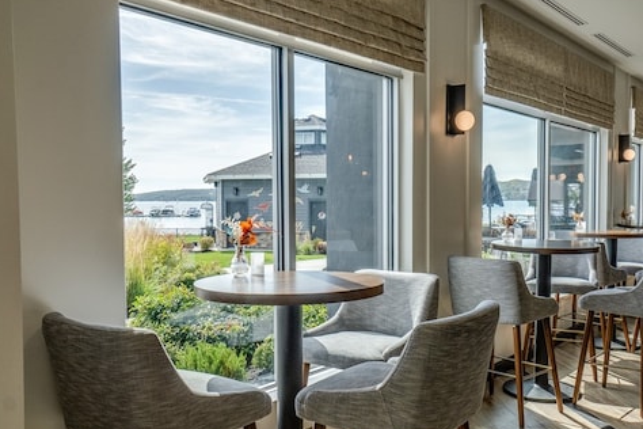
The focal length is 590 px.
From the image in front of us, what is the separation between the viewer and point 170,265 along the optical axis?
8.37 ft

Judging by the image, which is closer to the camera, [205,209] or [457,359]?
[457,359]

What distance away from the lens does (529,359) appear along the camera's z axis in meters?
4.56

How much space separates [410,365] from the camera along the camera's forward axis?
5.74 feet

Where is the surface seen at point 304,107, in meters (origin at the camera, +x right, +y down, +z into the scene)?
(-0.08, -0.55, 3.10)

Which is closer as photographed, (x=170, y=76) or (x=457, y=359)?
(x=457, y=359)

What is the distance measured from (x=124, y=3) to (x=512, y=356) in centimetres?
359

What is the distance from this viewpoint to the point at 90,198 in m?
2.09

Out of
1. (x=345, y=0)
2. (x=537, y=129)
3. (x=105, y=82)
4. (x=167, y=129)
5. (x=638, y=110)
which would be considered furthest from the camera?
(x=638, y=110)

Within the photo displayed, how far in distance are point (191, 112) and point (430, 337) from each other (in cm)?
150

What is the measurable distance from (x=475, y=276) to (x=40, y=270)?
93.4 inches

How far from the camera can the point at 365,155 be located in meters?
3.55

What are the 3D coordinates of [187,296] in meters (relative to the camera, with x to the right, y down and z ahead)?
(-0.58, 0.36, 2.61)

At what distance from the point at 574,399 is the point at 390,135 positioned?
6.80 feet

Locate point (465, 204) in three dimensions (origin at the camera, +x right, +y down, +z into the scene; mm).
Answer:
(1006, -71, 4049)

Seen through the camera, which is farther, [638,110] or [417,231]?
[638,110]

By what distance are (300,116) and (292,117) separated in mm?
100

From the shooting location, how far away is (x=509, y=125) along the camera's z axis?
198 inches

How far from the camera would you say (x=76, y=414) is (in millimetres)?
1868

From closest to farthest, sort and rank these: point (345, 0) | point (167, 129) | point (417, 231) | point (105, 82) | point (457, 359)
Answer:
point (457, 359) < point (105, 82) < point (167, 129) < point (345, 0) < point (417, 231)

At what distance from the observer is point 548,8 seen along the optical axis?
4526 mm

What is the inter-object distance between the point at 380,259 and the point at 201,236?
132 centimetres

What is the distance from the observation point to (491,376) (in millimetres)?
4052
